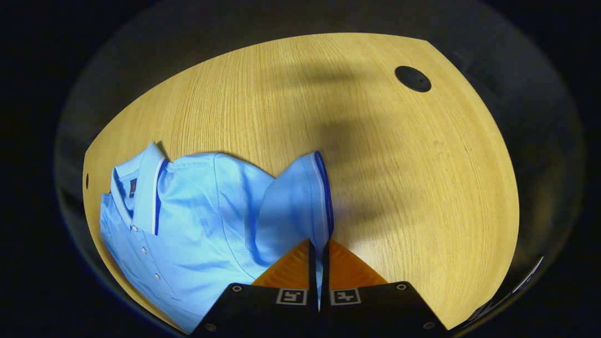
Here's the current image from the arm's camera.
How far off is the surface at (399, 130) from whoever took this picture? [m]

0.151

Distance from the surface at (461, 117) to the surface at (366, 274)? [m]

0.232

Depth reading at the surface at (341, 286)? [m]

0.075

